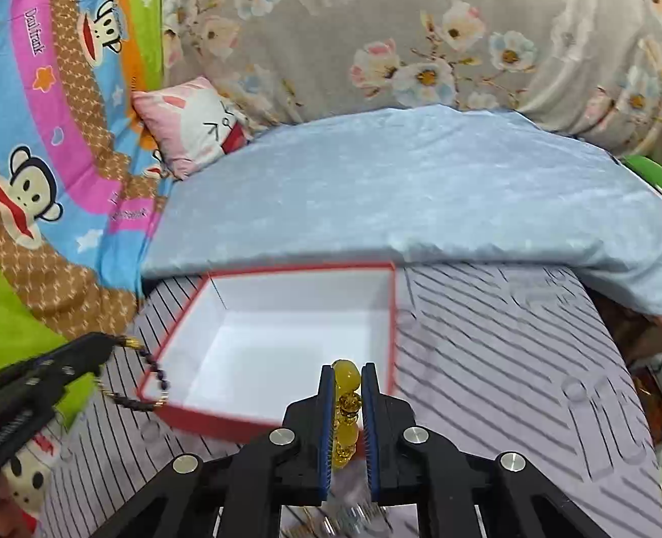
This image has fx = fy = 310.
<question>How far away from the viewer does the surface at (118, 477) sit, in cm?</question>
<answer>The surface at (118, 477) sits about 22.3 cm away.</answer>
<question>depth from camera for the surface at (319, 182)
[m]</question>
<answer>0.627 m.</answer>
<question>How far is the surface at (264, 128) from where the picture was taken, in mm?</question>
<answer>It's 1114 mm away.</answer>
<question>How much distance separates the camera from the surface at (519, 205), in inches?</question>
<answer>Looks like 17.8 in.</answer>
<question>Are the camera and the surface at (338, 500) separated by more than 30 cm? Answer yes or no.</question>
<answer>No</answer>
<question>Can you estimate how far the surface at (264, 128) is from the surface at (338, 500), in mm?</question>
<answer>Straight line: 1200 mm.</answer>
